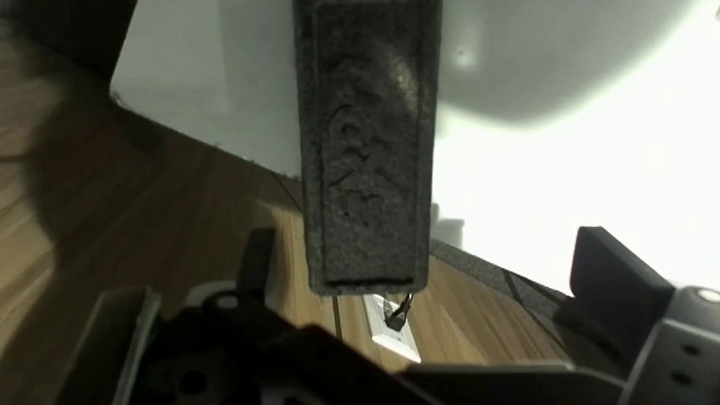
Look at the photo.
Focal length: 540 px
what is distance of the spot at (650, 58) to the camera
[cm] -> 23.0 cm
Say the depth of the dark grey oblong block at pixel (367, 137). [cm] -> 19.9 cm
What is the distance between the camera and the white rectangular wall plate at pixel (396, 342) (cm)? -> 78.5 cm
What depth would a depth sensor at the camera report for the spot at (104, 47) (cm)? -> 107.2 cm
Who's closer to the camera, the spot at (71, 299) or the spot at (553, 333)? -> The spot at (71, 299)
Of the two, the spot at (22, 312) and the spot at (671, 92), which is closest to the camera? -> The spot at (671, 92)
